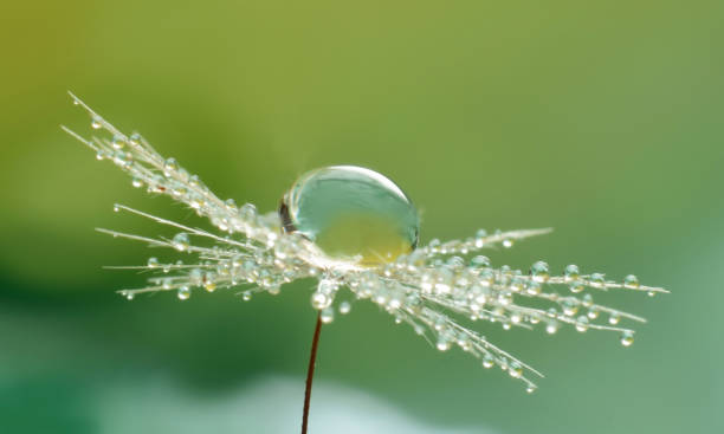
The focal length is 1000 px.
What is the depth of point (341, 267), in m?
0.019
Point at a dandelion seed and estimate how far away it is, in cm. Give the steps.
Pixel: (357, 256)
Edge pixels: (64, 128), (641, 322)
Size in pixels = √((641 - 64)² + (322 - 128)²) = 609 px
True size ≈ 1.1 cm
Depth = focal length × true size / size in pixels = 1000 × 1.1 / 609 = 1.8 cm
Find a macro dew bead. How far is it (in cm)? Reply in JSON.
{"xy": [351, 214], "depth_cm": 1.9}
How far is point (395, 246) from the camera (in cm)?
1.9
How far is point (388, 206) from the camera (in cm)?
1.9
